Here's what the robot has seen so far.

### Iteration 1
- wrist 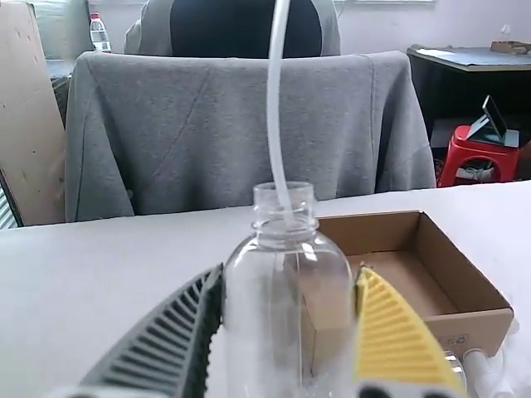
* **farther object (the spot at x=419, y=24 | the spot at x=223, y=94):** The spot at x=419, y=24.
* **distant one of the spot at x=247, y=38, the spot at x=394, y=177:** The spot at x=247, y=38.
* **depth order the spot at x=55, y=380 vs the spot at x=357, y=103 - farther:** The spot at x=357, y=103.
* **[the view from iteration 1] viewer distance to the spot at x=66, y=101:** 1271 mm.
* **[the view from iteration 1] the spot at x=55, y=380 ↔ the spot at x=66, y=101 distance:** 1193 mm.

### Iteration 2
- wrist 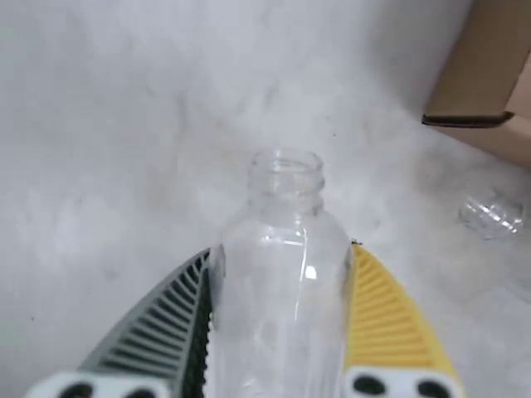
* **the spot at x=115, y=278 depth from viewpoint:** 167 mm.
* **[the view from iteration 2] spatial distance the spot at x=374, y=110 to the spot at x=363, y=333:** 100 mm.
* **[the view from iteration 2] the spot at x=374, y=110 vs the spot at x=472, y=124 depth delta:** 33 mm.
